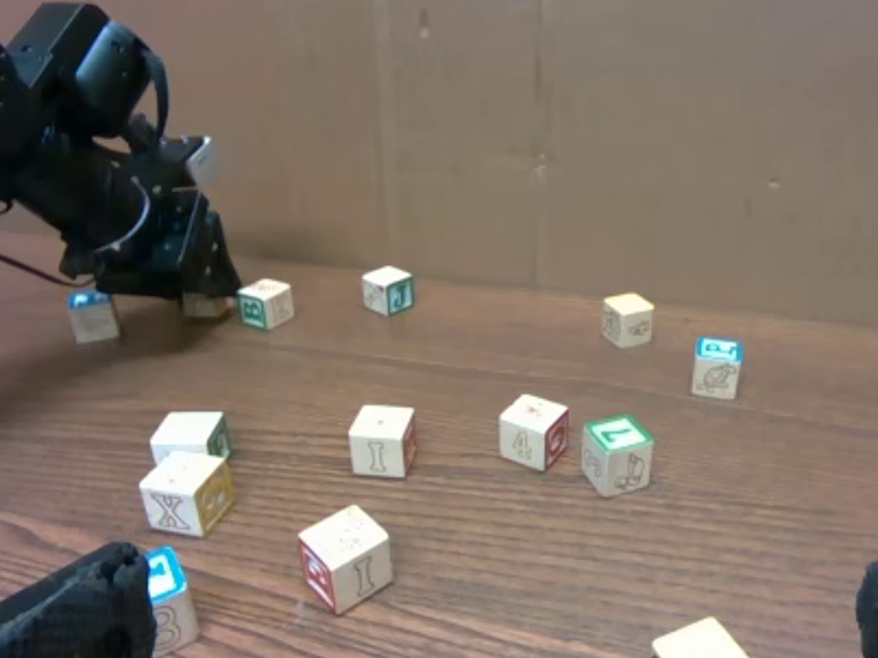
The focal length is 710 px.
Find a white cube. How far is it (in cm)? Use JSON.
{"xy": [347, 563], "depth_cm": 30.7}
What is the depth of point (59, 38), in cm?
41.1
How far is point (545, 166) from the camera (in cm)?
59.9
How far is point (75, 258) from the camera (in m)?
0.464
